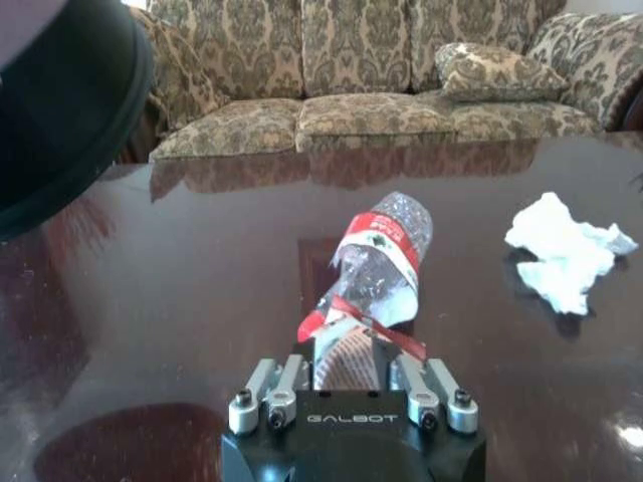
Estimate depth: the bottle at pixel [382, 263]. roughly 12.9 in
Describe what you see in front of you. My gripper is over a shiny dark reddish-brown table with a crumpled clear plastic bottle with a red and white label, a striped piece of litter at my fingers, a crumpled white tissue to the right and part of a dark rounded object at the upper left, with a patterned couch behind.
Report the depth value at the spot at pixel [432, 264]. roughly 16.3 in
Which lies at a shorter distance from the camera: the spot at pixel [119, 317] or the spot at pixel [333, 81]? the spot at pixel [119, 317]
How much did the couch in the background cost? I can't tell what the couch cost from a photo.
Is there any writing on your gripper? Yes, it says GALBOT.
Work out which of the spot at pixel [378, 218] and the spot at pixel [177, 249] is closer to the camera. the spot at pixel [378, 218]
